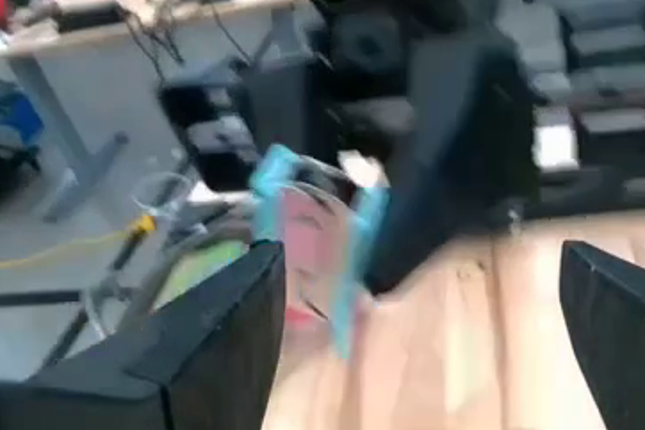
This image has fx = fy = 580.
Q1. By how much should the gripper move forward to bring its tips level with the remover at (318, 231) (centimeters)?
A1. 0.8 cm

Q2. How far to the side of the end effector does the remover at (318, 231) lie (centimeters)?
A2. 2.2 cm left

